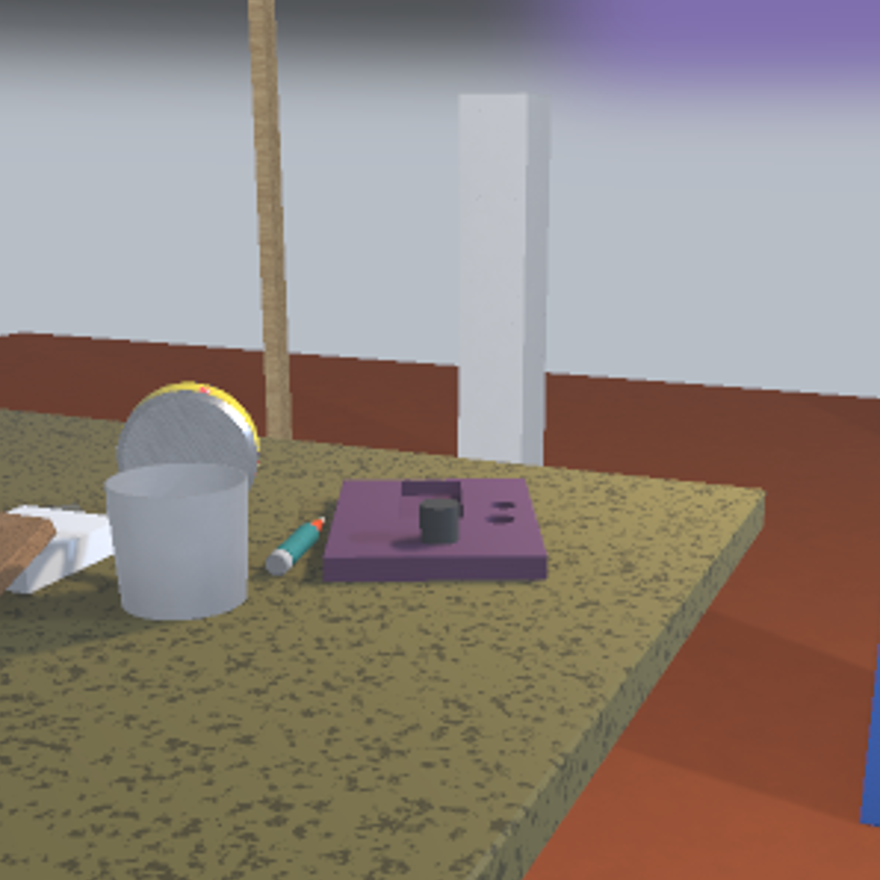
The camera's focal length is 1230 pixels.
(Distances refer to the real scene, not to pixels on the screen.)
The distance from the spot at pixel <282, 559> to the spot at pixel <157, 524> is 9 centimetres.
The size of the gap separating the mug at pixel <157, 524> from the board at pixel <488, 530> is 4 centimetres.
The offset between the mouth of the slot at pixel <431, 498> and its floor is 1 centimetre.
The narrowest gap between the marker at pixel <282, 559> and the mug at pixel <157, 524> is 2 centimetres.
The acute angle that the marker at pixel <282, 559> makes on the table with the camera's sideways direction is 79 degrees.
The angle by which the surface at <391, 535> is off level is 0 degrees.
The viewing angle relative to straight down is 77 degrees.
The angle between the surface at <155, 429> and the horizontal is 89 degrees.
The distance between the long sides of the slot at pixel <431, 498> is 4 centimetres.
